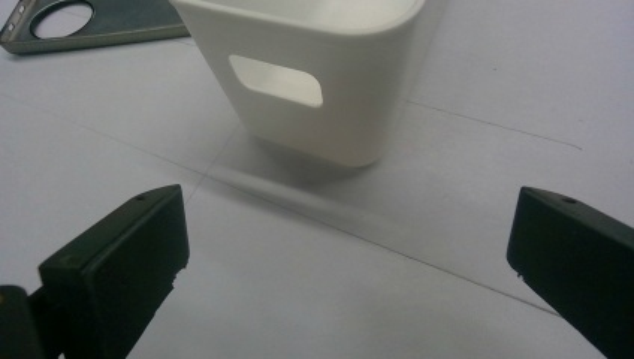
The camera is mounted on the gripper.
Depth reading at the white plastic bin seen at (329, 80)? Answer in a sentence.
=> From the lens, the white plastic bin seen at (329, 80) is about 11.7 centimetres away.
